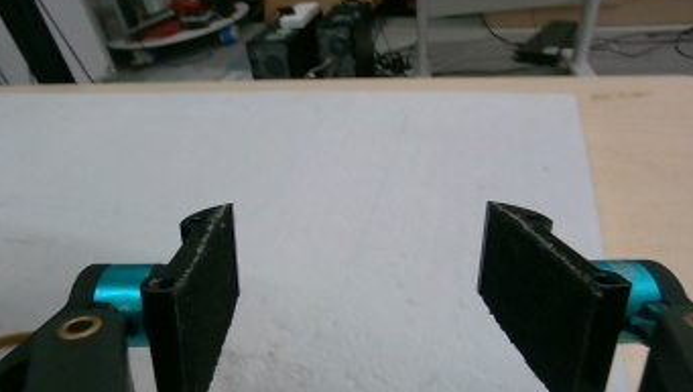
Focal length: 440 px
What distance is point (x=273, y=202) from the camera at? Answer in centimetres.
I'd estimate 29 centimetres.
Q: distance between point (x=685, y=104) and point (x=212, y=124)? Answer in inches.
Roughly 14 inches in a straight line.
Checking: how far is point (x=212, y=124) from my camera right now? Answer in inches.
16 inches or so.
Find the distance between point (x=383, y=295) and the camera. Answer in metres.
0.22 metres or so.
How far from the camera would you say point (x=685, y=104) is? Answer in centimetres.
It's roughly 33 centimetres from the lens.
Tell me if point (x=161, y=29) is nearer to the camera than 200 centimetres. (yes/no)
no
